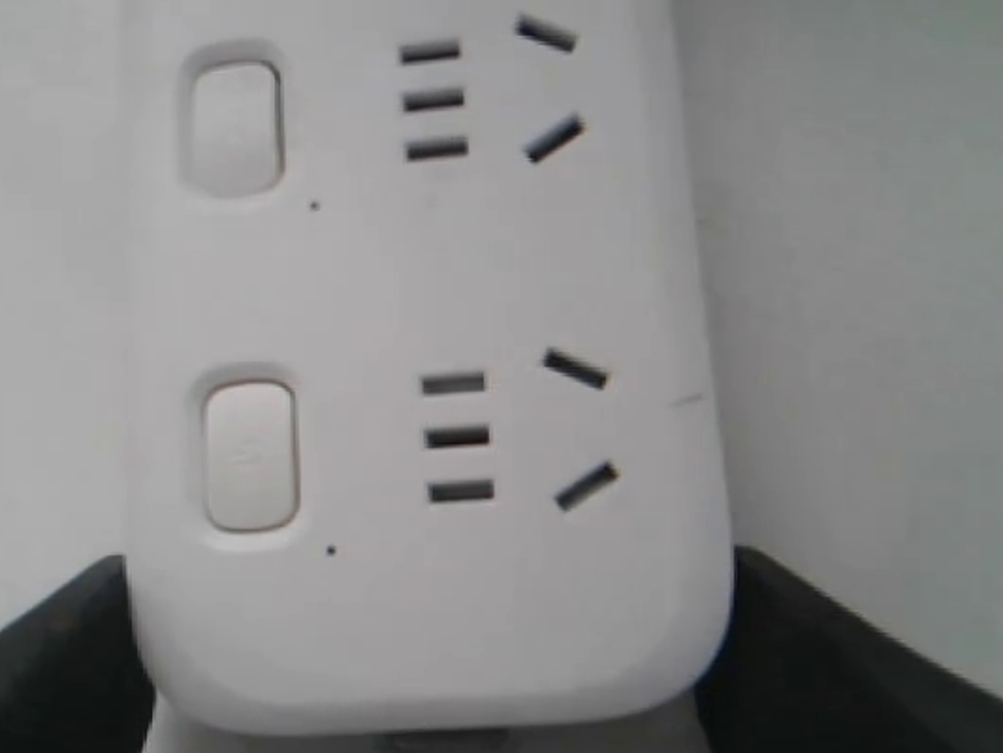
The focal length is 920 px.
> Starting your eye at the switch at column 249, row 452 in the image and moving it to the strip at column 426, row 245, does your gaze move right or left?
right
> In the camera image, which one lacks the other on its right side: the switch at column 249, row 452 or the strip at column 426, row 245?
the strip
